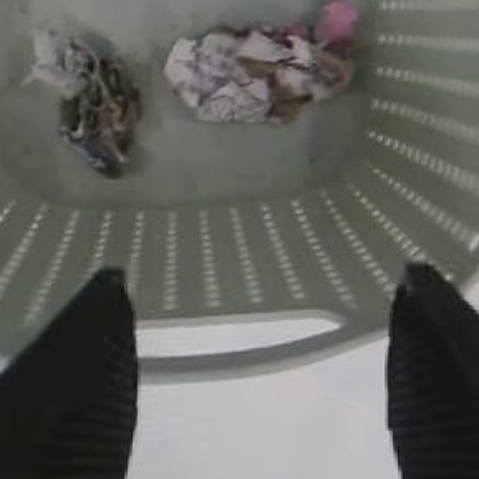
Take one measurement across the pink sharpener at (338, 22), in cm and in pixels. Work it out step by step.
Real span ≈ 1.4 cm
Edge pixels: (332, 44), (344, 2)
Span in the image = √((344 − 332)² + (44 − 2)²) = 44 px
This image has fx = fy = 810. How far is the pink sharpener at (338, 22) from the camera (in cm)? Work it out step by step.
Depth = focal length × real span / span in the image = 810 × 1.4 / 44 = 25.8 cm
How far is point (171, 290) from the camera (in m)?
0.209
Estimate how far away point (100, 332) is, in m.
0.096
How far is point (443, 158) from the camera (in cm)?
21.4
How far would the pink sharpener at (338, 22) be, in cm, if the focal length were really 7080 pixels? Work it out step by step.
Depth = focal length × real span / span in the image = 7080 × 1.4 / 44 = 225.3 cm
